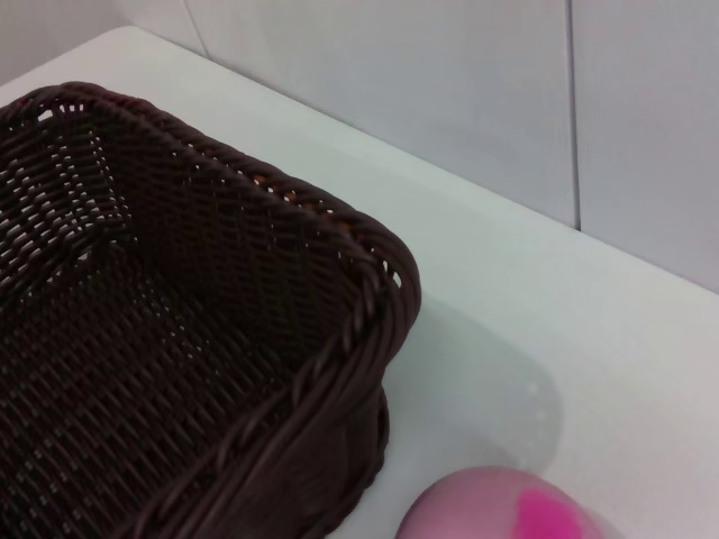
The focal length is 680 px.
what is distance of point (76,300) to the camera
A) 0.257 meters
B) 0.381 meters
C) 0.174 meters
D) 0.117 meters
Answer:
B) 0.381 meters
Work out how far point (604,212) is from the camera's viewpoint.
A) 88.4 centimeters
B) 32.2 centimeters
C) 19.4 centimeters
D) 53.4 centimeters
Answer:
B) 32.2 centimeters
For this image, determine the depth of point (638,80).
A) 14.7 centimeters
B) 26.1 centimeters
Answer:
B) 26.1 centimeters
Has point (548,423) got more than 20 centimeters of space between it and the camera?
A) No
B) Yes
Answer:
B) Yes
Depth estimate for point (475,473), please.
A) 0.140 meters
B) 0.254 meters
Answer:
B) 0.254 meters
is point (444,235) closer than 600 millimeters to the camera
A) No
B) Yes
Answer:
B) Yes
